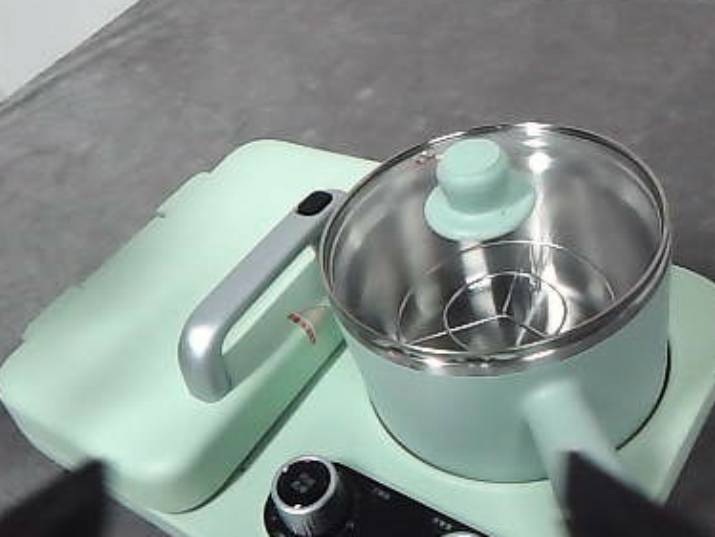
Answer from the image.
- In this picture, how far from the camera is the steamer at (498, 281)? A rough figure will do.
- 16 in
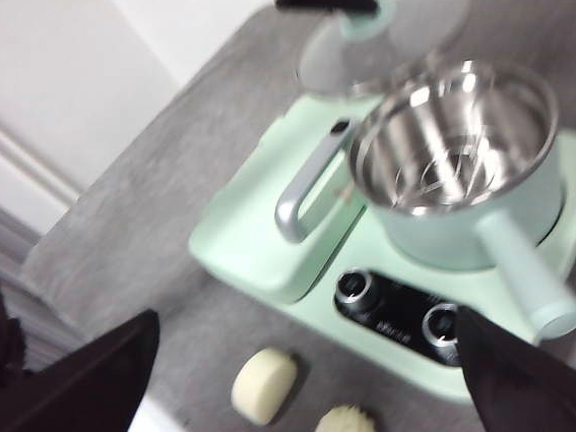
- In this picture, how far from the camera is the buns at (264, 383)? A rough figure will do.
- 16 in
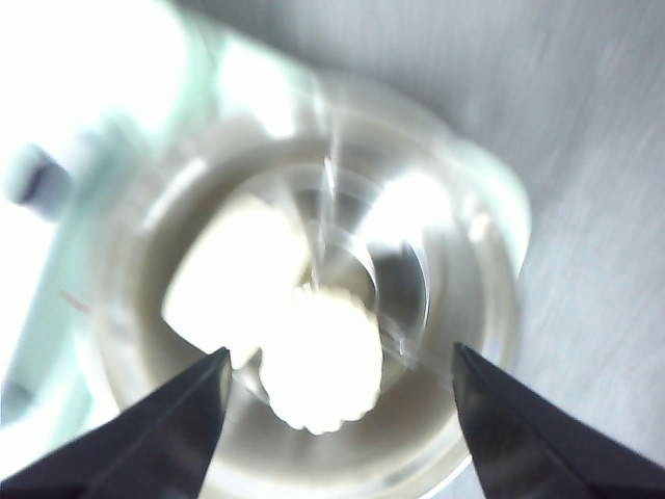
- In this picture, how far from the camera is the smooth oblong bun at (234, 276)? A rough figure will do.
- 7 in
